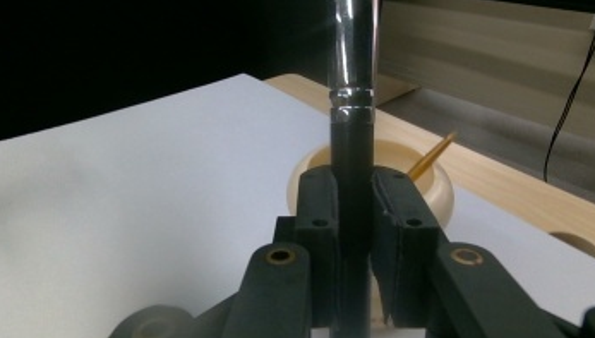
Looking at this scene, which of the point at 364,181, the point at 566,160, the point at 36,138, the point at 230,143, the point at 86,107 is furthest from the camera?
the point at 566,160

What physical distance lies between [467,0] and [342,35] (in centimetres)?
152.6

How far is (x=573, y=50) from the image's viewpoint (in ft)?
3.713

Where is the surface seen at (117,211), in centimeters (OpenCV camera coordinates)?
(-17.3, 4.2, 36.8)

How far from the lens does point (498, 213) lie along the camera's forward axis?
1.074 ft

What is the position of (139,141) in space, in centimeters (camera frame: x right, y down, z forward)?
(-19.9, -3.5, 48.4)

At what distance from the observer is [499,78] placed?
1361mm

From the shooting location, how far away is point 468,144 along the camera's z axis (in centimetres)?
166.3

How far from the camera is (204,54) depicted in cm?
107.9

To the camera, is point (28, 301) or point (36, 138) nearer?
point (28, 301)

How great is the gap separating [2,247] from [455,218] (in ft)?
1.313

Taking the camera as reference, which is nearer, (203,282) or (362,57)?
(362,57)

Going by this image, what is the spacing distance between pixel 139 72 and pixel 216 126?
58.9cm

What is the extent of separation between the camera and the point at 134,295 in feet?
0.929

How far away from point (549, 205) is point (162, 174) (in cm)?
40.9

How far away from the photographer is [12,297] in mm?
291

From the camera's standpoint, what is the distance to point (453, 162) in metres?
0.435

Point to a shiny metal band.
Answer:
(350,96)
